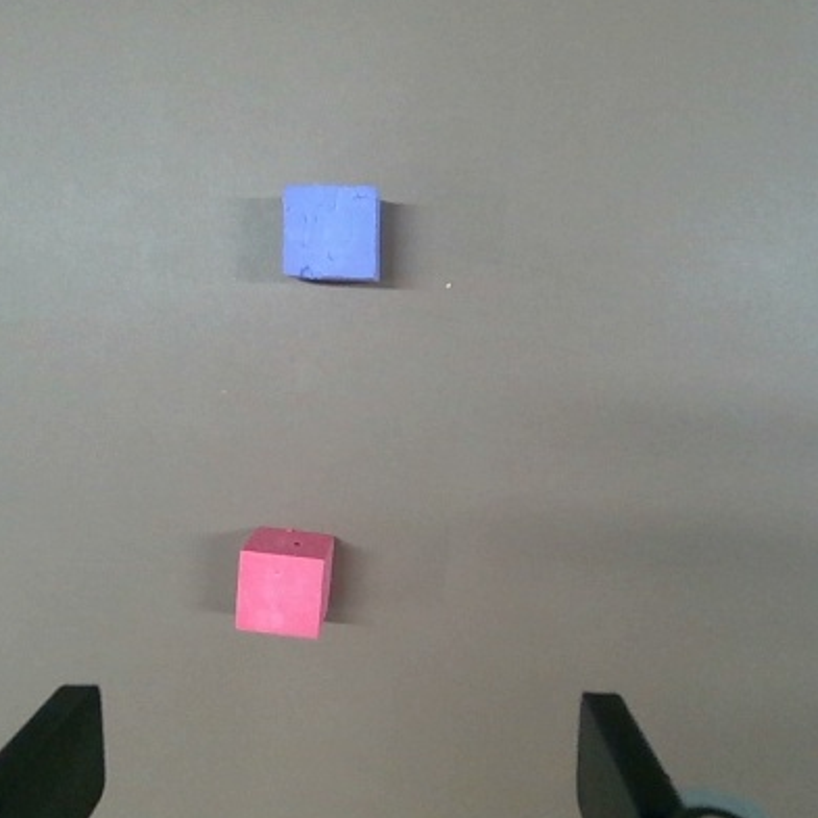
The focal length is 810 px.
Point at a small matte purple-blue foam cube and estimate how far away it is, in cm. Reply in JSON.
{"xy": [332, 234], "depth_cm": 52.6}
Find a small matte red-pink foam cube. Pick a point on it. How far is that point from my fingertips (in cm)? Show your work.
Where the fingertips would meet: pixel (341, 738), depth: about 16.4 cm
Small matte red-pink foam cube: pixel (284, 585), depth: about 56.8 cm
Forward = object depth - fingertip depth = 56.8 - 16.4 = 40.4 cm
Right of the fingertips: about -6.5 cm
Down from the fingertips: about 4.5 cm
Straight-line distance = sqrt(forward^2 + right^2 + down^2) = sqrt(40.4^2 + (-6.5)^2 + 4.5^2) = 41.2 cm
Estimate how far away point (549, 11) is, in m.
0.557
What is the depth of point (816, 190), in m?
0.569
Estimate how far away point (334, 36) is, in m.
0.564
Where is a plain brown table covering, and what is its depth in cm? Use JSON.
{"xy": [762, 341], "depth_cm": 58.6}
